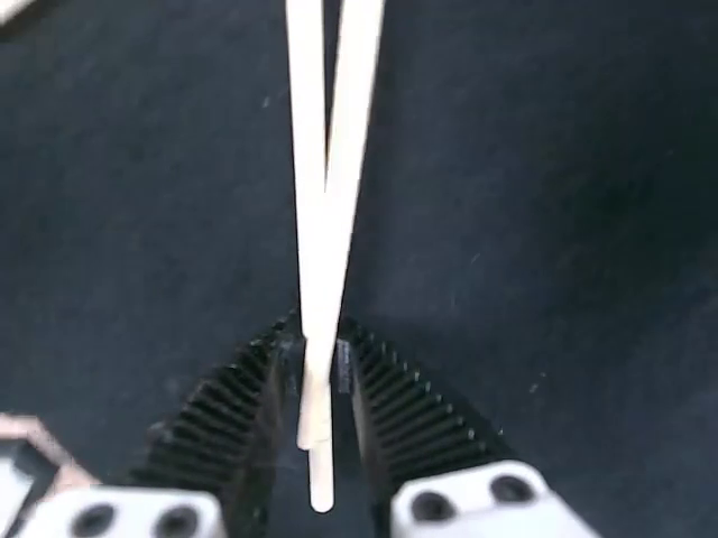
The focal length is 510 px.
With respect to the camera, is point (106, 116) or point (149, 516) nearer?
point (149, 516)

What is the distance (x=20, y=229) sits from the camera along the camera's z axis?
110 millimetres

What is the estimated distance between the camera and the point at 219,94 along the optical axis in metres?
0.102

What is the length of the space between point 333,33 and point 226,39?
2.1 cm

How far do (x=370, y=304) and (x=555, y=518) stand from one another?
6.3cm

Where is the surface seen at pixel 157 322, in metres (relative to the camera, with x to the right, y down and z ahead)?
(-0.046, 0.014, 0.122)

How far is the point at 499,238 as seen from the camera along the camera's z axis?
0.391 feet

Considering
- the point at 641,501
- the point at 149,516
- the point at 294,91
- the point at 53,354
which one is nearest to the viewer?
the point at 149,516

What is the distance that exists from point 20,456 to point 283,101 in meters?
0.115

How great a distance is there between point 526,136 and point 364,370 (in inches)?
2.42

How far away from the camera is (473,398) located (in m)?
0.138

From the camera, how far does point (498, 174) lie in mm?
113

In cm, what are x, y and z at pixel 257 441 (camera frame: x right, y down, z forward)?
(-1.8, 3.3, 9.5)

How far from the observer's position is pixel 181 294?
119 mm

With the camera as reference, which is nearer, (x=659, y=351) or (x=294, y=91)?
(x=294, y=91)

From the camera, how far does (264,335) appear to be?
0.120m

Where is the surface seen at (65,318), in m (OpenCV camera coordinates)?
(-0.067, 0.013, 0.120)

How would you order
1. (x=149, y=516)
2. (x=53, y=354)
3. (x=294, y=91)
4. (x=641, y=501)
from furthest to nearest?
(x=641, y=501) → (x=53, y=354) → (x=294, y=91) → (x=149, y=516)

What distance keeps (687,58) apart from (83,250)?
0.136 meters

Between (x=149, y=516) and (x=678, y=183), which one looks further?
(x=678, y=183)

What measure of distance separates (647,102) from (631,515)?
0.419 feet

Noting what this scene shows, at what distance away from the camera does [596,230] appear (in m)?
0.120

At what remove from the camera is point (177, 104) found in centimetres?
10.3
